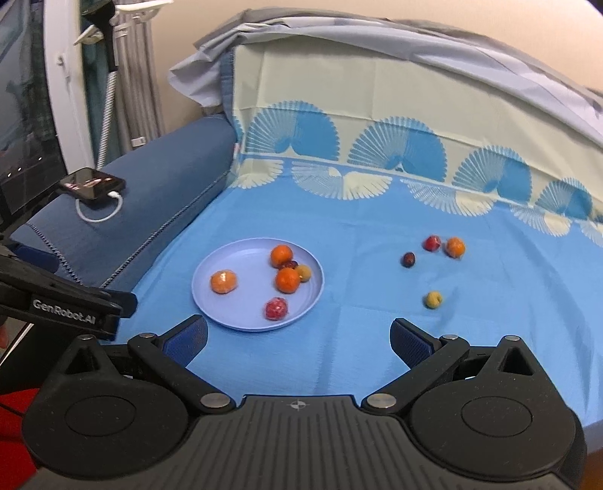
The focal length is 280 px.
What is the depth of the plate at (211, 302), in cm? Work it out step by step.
True size ≈ 19.6 cm
Opposite edges: (191, 284), (323, 284)
Size in the image = 323 - 191 = 132 px
Depth = focal length × true size / size in the image = 280 × 19.6 / 132 = 41.6 cm
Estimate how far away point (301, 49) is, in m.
0.614
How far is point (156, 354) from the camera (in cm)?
7.5
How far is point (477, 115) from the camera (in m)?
0.579
